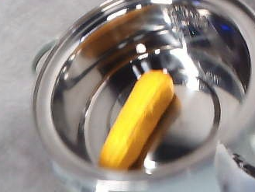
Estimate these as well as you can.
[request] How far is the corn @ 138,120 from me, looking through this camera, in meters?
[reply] 0.371
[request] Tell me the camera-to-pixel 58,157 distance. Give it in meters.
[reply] 0.318
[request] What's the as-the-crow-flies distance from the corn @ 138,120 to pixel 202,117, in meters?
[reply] 0.078
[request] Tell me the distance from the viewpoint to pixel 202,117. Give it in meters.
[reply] 0.401
